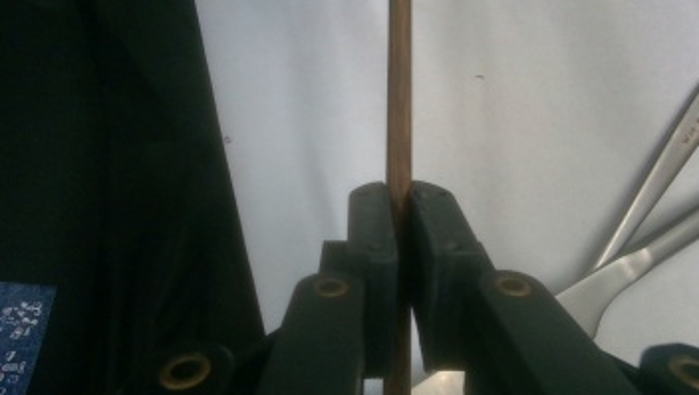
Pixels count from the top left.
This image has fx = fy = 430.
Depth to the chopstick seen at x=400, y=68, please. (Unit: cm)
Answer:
Estimated at 9.5cm.
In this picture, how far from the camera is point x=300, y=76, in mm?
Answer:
Roughly 178mm.
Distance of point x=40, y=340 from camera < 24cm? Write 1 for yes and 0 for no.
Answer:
1
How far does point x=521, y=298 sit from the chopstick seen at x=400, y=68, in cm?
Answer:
Around 5.5cm.
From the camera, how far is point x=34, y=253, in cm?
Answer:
Around 18.1cm.
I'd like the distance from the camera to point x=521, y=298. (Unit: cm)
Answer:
Depth: 6.7cm.
